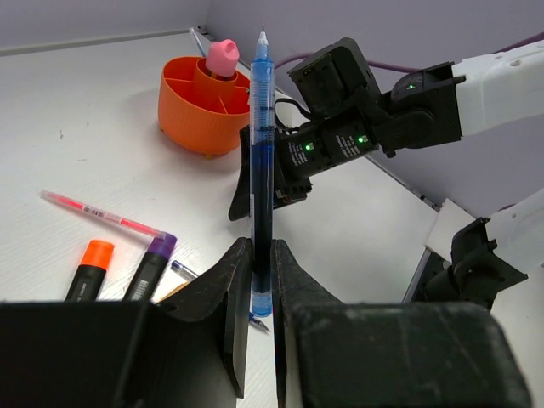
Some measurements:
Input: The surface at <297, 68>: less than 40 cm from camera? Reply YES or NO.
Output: YES.
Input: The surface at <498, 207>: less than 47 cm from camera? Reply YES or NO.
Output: NO.
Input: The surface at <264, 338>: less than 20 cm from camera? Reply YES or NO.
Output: NO.
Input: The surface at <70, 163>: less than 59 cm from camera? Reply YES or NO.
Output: YES.
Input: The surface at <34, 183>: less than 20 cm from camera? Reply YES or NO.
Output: NO.
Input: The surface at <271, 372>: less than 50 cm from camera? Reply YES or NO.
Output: YES.
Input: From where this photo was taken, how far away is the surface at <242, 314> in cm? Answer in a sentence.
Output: The camera's distance to the surface at <242, 314> comes out to 10.6 cm.
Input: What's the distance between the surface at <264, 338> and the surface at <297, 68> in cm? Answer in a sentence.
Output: The segment joining the surface at <264, 338> and the surface at <297, 68> has a length of 29.0 cm.
